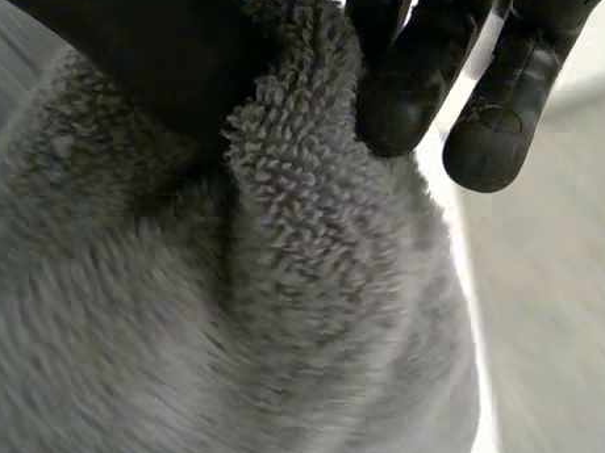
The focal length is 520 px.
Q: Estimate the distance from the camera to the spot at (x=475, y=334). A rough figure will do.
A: 69 cm
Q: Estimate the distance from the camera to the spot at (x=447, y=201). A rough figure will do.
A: 76 cm
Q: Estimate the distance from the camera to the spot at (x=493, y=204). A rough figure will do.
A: 78 cm
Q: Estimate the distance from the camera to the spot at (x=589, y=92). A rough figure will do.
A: 77 cm
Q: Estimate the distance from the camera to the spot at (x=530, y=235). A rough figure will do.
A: 72 cm
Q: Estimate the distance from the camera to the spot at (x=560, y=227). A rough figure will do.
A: 70 cm
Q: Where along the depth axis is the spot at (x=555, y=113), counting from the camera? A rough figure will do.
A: 80 cm
